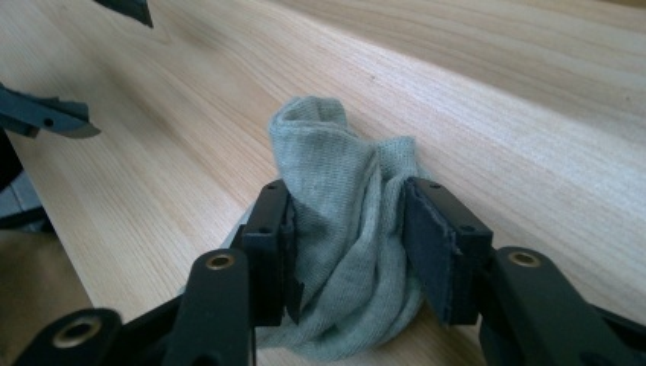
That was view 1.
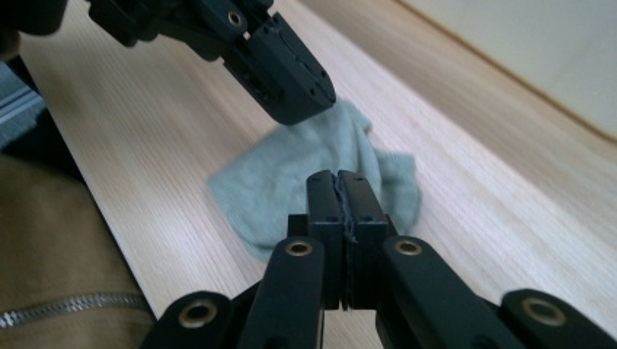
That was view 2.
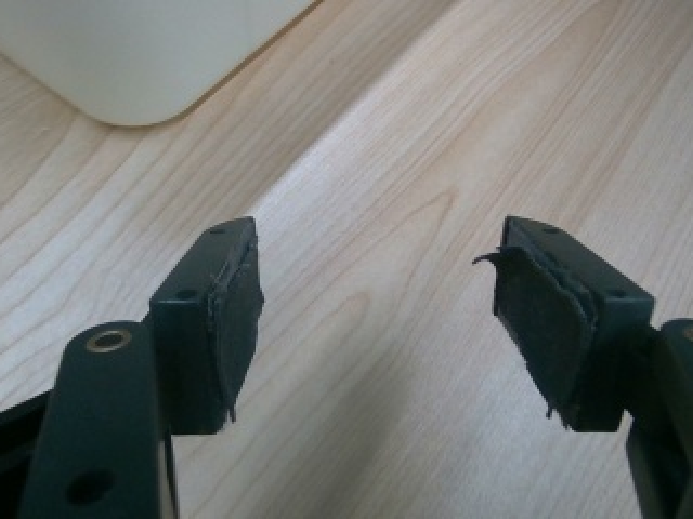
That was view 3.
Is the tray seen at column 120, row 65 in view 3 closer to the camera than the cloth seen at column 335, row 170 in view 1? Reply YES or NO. NO
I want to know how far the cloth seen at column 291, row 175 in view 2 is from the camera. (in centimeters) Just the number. 15.2
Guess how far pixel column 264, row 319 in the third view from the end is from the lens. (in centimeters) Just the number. 6.9
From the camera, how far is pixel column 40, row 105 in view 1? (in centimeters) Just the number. 12.0
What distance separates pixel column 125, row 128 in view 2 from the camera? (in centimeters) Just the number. 19.0
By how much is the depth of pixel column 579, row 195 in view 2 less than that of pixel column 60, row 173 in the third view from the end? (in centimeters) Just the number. 5.6
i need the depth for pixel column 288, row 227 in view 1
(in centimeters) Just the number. 7.6
